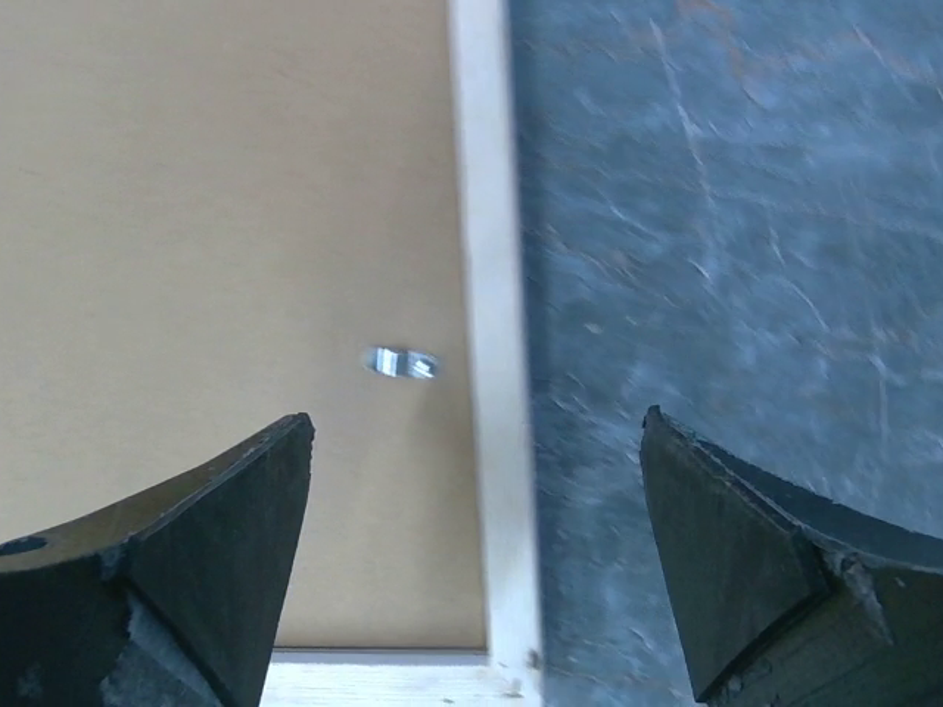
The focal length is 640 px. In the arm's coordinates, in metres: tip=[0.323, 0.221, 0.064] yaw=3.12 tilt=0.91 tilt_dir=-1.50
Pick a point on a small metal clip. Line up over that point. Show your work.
Small metal clip: at (395, 361)
Spot straight below the gripper: (495, 412)
Offset right in the picture ≈ -0.033 m
Offset up in the picture ≈ 0.016 m
Picture right, in the arm's axes = (cos(yaw), sin(yaw)) = (cos(3.12), sin(3.12)) = (-1.000, 0.022)
Picture up, in the arm's axes = (-sin(yaw), cos(yaw)) = (-0.022, -1.000)
Move = offset right × picture right + offset up × picture up = -0.033 × (-1.000, 0.022) + 0.016 × (-0.022, -1.000) = (0.033, -0.017) m
New position = tip + move = (0.323, 0.221) + (0.033, -0.017) = (0.356, 0.204) m
Distance to move = √(0.033² + (-0.017)²) = 0.037 m
Lined up to begin with (within 0.02 m)? 0.037 ≥ 0.02, so no
